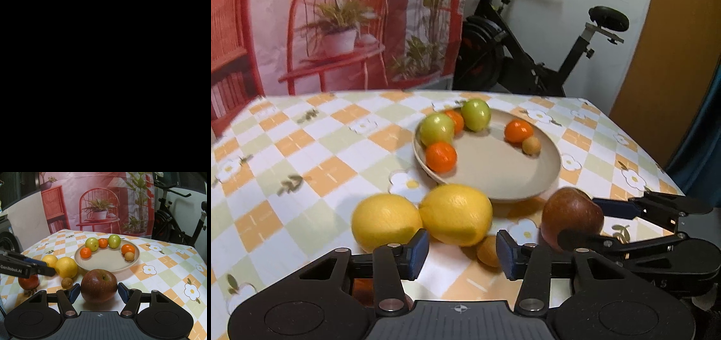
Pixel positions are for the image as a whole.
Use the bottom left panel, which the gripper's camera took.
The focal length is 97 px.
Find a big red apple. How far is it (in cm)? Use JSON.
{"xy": [99, 285], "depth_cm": 12.1}
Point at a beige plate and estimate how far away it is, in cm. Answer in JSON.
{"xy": [107, 262], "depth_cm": 28.0}
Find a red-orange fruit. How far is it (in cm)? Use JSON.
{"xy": [28, 282], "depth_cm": 18.9}
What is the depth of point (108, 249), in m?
0.34
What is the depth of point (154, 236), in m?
1.20
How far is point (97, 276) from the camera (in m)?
0.13
